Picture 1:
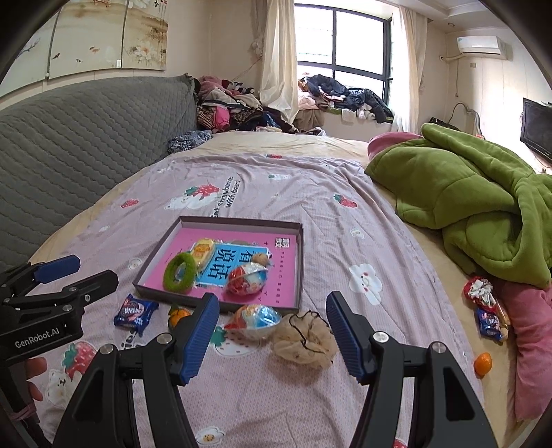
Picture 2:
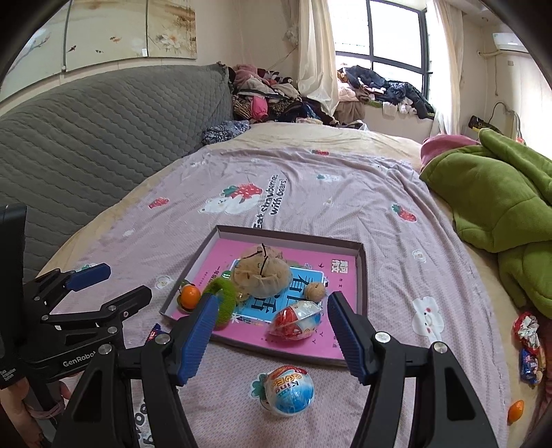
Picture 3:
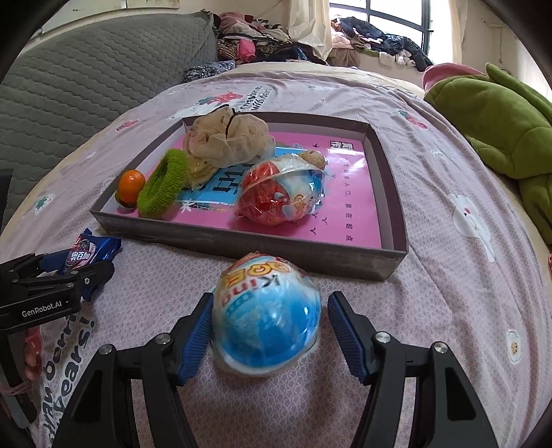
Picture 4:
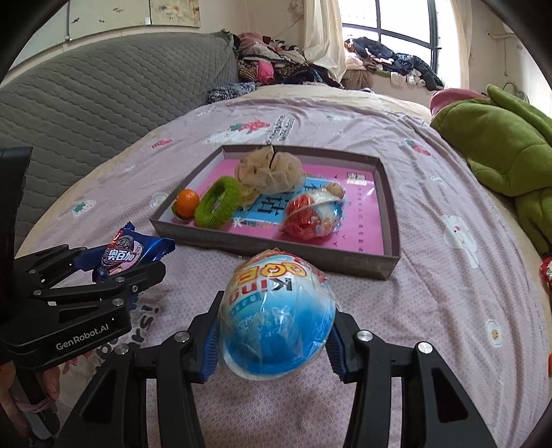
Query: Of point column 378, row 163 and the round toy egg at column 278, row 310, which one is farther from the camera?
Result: Point column 378, row 163.
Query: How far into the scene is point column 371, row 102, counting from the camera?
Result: Approx. 0.834 m.
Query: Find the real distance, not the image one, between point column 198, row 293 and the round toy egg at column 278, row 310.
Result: Approx. 0.154 m.
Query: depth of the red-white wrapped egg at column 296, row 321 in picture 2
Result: Approx. 0.247 m.
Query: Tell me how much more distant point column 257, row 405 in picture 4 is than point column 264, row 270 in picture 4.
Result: Approx. 0.037 m.
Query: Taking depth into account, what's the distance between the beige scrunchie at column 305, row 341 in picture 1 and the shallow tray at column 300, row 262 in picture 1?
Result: Approx. 0.185 m.
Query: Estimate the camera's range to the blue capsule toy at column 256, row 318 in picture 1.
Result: Approx. 0.258 m.
